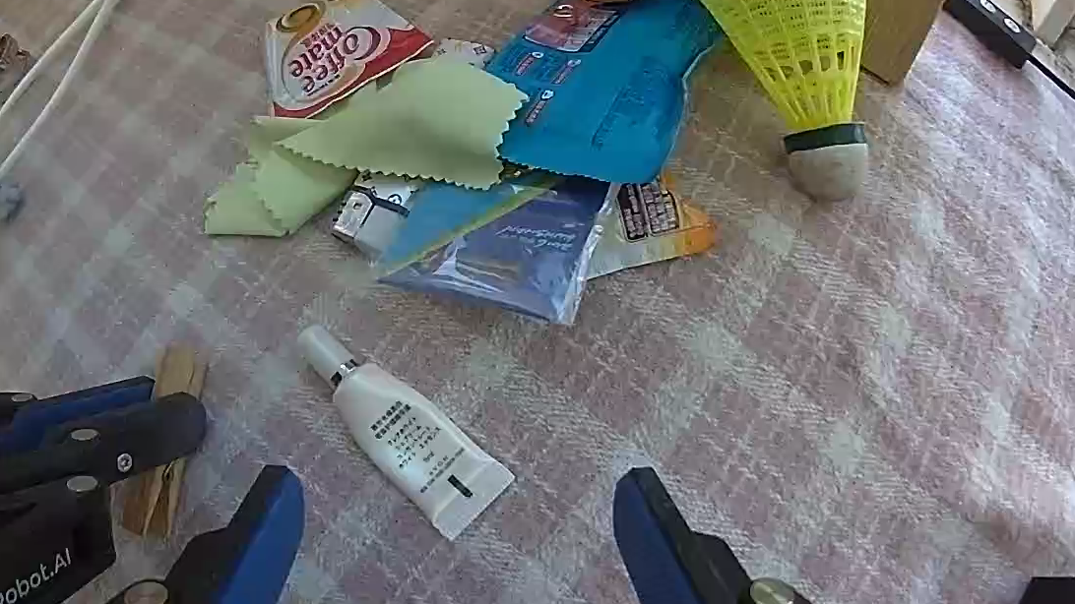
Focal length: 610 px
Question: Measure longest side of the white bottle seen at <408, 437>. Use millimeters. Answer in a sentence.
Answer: The longest measurement of the white bottle seen at <408, 437> is around 69 mm.

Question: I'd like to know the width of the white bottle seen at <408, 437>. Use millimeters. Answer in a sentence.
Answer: The white bottle seen at <408, 437> is roughly 21 mm across.

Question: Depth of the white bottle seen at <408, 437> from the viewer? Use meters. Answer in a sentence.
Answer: The camera sees the white bottle seen at <408, 437> at a depth of 0.157 m.

